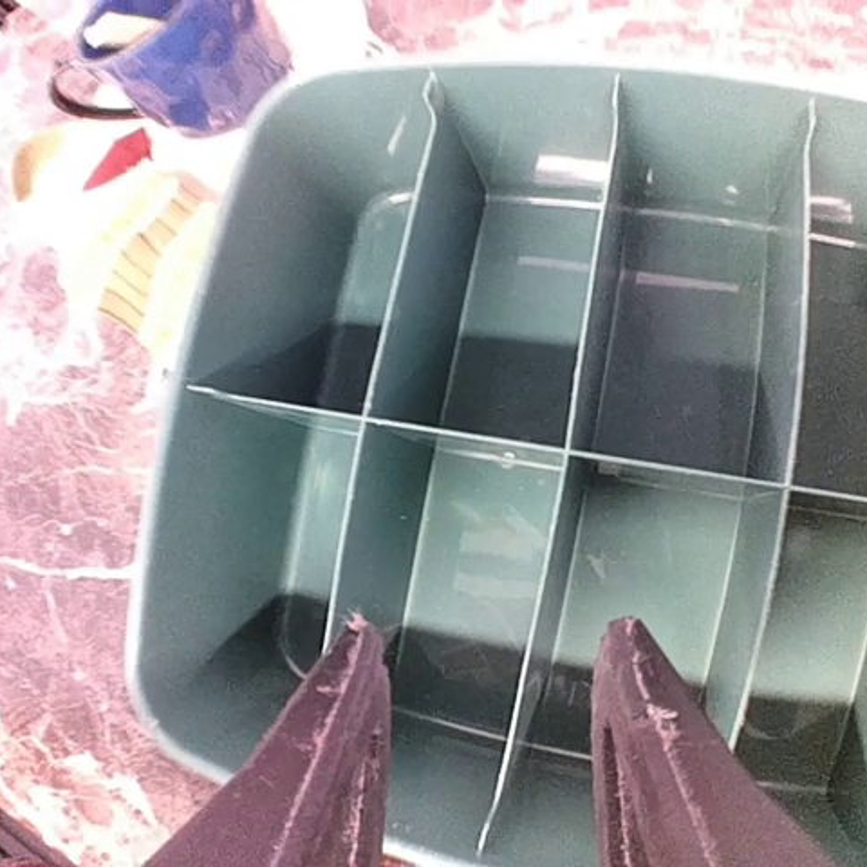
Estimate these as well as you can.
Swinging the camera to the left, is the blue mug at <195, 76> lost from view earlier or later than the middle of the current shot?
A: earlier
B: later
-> B
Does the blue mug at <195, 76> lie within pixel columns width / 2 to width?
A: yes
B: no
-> B
